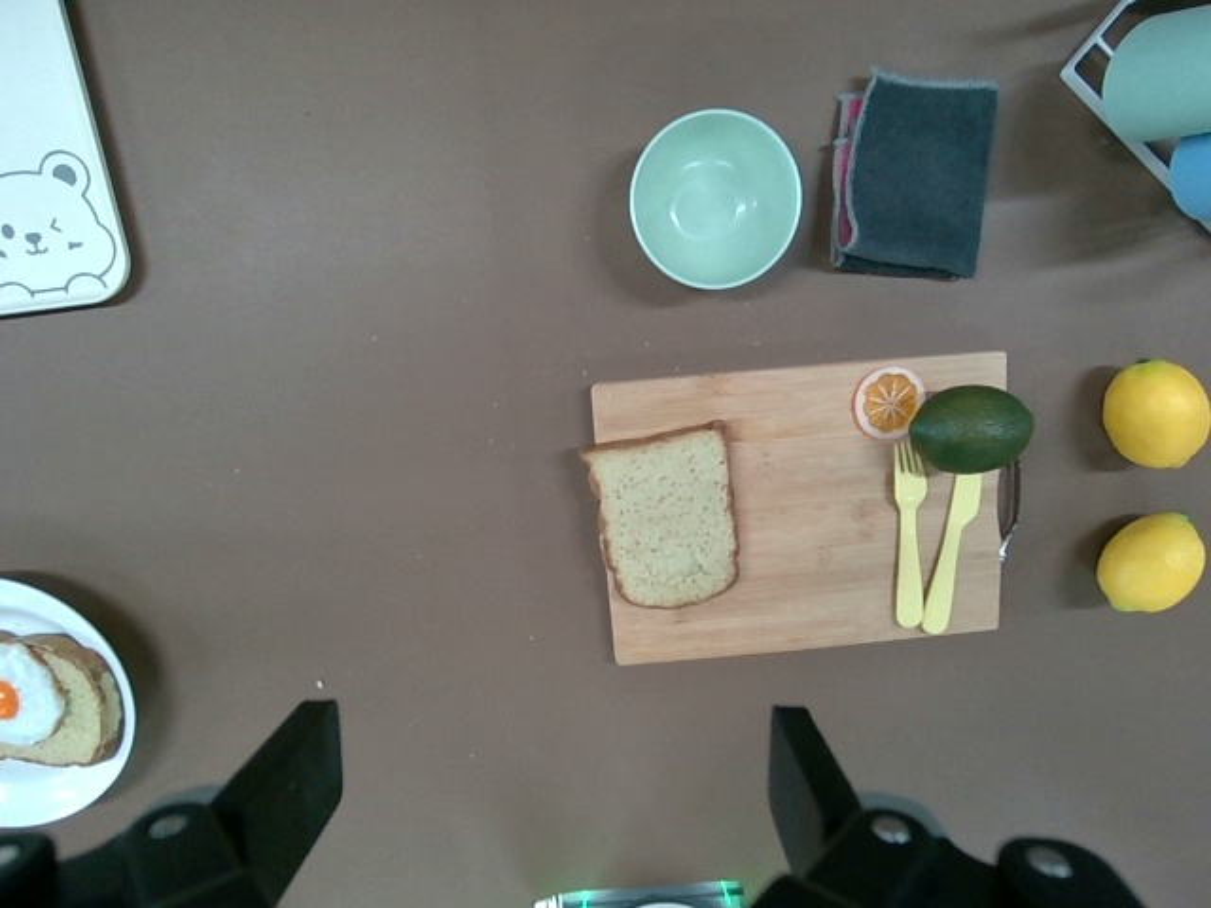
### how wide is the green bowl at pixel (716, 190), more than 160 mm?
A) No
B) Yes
A) No

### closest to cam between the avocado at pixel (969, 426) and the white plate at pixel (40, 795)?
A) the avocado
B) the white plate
A) the avocado

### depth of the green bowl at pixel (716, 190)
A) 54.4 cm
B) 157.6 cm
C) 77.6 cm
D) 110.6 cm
A) 54.4 cm

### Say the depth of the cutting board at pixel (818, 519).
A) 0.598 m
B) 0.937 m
A) 0.598 m

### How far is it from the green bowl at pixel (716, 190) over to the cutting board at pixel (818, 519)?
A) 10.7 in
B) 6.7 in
A) 10.7 in

